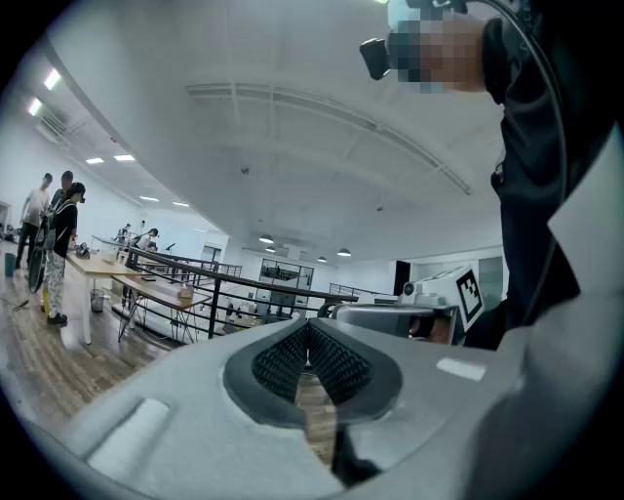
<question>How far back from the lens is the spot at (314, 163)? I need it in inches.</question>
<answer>About 114.6 in.</answer>
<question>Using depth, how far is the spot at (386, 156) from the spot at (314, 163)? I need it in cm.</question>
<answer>Roughly 146.8 cm in a straight line.</answer>
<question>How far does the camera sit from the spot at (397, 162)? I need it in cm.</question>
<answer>It's about 233.6 cm away.</answer>
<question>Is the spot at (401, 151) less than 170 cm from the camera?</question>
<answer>no</answer>
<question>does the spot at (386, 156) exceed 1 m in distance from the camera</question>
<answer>yes</answer>
